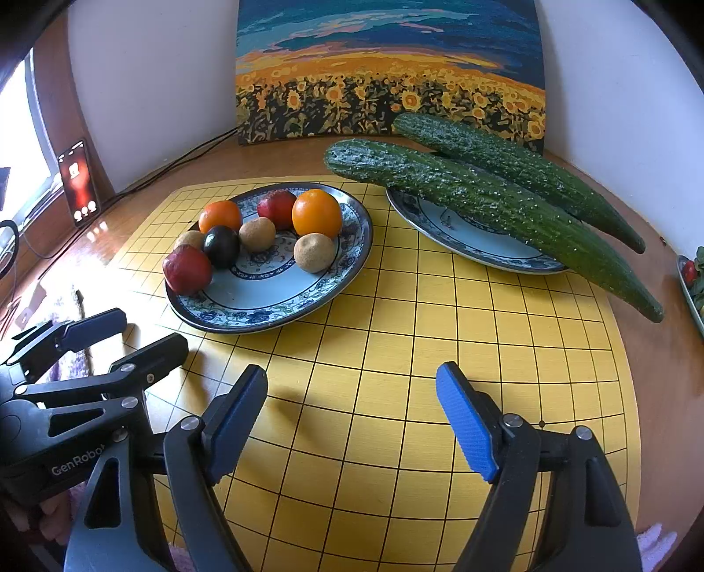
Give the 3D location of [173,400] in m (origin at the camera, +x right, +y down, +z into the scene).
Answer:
(-0.098, 0.057, 0.117)

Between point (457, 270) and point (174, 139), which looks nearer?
point (457, 270)

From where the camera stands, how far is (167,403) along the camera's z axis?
116mm

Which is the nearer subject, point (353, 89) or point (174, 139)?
point (353, 89)

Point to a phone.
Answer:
(79,185)

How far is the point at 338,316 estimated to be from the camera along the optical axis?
0.483ft

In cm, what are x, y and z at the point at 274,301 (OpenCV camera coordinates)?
(-4.4, 0.3, 15.0)

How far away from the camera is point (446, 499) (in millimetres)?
85

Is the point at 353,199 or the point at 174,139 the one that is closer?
the point at 353,199

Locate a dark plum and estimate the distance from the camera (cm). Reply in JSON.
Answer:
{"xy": [221, 245], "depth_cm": 15.6}

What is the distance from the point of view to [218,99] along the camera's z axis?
0.362 m

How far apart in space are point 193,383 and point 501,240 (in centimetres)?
21.8

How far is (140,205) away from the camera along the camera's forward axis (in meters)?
0.292

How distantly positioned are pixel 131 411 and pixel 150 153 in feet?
1.751

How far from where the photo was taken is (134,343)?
0.140 metres

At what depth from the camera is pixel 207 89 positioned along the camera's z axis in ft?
1.106

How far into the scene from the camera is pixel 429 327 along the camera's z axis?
0.457 ft

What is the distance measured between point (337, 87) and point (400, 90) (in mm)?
91

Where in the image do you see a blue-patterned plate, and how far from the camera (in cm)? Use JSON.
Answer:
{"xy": [273, 299], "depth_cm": 15.1}

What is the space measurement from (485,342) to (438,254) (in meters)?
0.070
